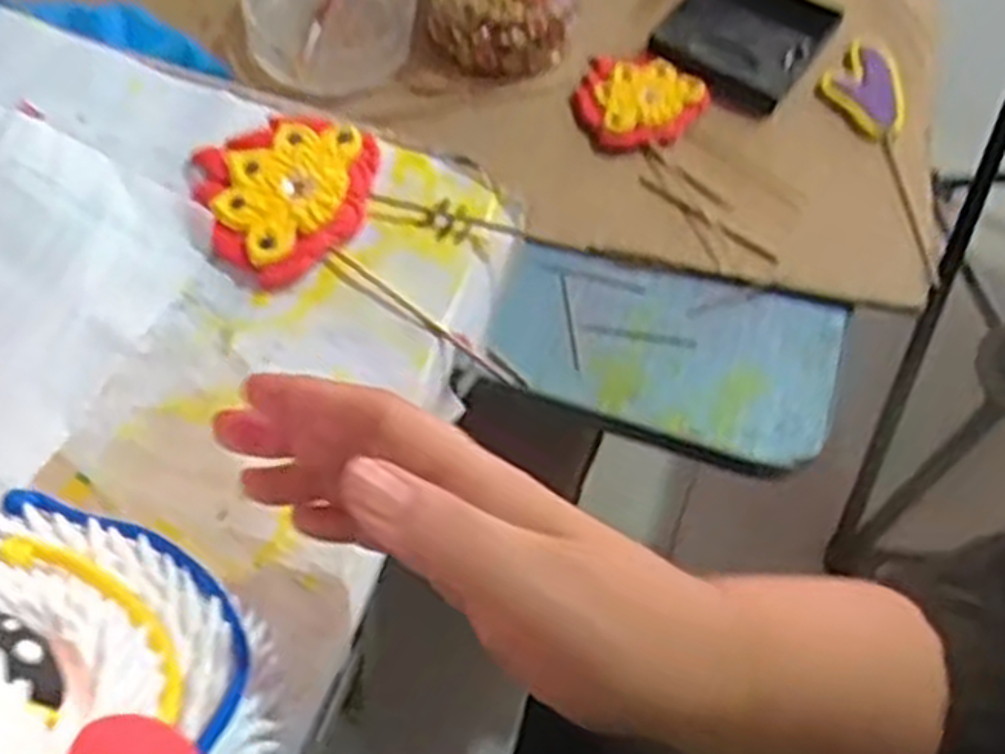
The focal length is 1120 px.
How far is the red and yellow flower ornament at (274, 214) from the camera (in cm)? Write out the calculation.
Opposite edges: (189, 161), (381, 161)
Actual span ≈ 7.9 cm
Apparent span = 381 − 189 = 192 px
Depth = focal length × actual span / apparent span = 1120 × 7.9 / 192 = 46.1 cm
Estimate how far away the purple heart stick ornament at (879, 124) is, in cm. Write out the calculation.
Opposite edges: (818, 79), (936, 279)
Actual span ≈ 13.9 cm
Apparent span = √((936 − 818)² + (279 − 79)²) = 232 px
Depth = focal length × actual span / apparent span = 1120 × 13.9 / 232 = 67.1 cm
